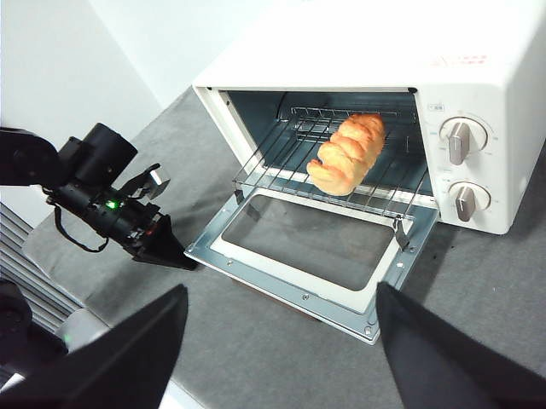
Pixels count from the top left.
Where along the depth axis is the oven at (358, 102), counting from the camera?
53.6 centimetres

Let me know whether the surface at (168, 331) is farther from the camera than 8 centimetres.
Yes

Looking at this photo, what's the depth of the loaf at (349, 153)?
41.2 centimetres

